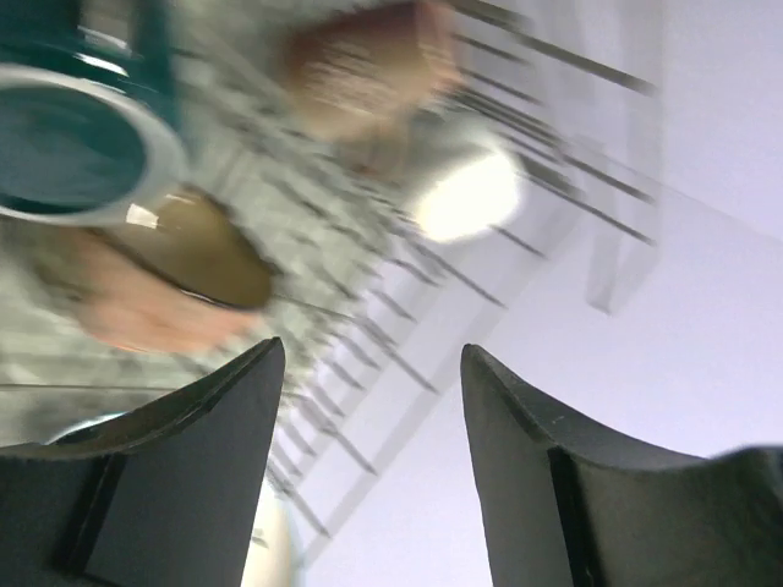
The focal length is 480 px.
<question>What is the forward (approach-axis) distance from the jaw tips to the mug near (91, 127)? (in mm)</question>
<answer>50</answer>
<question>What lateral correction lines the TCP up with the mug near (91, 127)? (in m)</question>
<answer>0.087 left</answer>
